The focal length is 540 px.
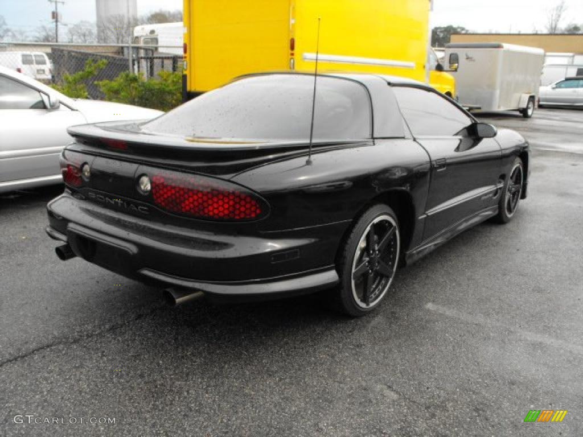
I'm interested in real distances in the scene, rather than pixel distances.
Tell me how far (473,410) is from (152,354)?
159 cm

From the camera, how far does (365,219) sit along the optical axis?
305cm

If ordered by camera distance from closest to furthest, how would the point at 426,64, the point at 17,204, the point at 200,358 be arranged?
1. the point at 200,358
2. the point at 17,204
3. the point at 426,64

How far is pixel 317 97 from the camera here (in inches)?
134

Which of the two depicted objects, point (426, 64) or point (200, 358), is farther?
point (426, 64)

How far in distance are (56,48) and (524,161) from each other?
46.8 ft

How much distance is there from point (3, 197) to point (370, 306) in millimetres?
4689

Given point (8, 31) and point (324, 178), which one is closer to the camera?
point (324, 178)

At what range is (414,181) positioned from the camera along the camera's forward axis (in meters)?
3.44

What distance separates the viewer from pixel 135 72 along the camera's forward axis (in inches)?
526

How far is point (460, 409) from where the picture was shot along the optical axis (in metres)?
2.43

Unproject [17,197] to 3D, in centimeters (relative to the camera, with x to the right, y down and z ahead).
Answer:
(-307, -24, 611)

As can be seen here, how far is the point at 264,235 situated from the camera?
2.59m

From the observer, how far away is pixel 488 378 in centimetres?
269

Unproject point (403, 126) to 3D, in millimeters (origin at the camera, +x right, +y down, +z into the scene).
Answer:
(744, -612, 3598)

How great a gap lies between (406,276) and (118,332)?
2086mm

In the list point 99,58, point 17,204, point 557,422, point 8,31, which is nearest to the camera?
point 557,422

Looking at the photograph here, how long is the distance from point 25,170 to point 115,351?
3.36 metres

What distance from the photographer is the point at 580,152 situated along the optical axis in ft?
35.7

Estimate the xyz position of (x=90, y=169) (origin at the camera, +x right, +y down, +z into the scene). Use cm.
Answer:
(-113, -28, 304)

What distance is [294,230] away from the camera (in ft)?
8.73

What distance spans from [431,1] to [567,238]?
736 centimetres

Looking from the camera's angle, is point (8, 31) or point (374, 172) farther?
point (8, 31)
